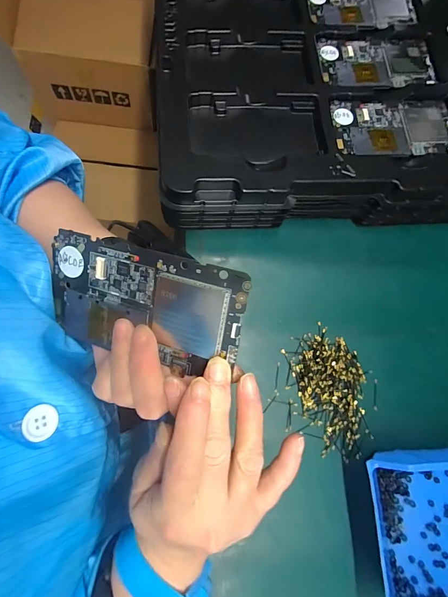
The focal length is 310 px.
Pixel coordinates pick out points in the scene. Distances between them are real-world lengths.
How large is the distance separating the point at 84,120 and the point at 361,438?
39.37 inches

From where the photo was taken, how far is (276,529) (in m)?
0.295

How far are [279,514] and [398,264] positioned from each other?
10.50 inches

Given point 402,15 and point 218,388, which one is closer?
point 218,388

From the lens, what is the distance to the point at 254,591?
28.6cm

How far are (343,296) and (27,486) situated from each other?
0.301 metres

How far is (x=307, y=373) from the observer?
313 mm

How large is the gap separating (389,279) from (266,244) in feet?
0.442

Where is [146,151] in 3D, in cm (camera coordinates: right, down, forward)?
(-24.7, -47.1, 91.9)

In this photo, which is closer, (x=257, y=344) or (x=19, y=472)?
(x=19, y=472)

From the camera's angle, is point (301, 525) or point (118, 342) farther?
point (301, 525)

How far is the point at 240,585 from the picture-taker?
282 mm

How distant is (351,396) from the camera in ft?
1.036

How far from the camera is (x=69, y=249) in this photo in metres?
0.185

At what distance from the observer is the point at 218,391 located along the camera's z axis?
16.7cm

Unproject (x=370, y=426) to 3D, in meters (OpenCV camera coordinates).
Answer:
(0.132, 0.112, 0.314)

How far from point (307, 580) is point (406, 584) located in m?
0.079

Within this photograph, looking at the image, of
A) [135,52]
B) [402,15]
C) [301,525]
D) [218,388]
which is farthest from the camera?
[135,52]

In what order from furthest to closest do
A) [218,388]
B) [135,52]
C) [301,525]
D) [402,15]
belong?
1. [135,52]
2. [402,15]
3. [301,525]
4. [218,388]

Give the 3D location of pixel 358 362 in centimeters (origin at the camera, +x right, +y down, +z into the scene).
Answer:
(12.8, 5.7, 32.5)

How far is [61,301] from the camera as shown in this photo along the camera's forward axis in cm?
20.1

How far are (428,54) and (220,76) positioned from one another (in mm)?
231

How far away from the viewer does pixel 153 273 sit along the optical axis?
17.3 cm
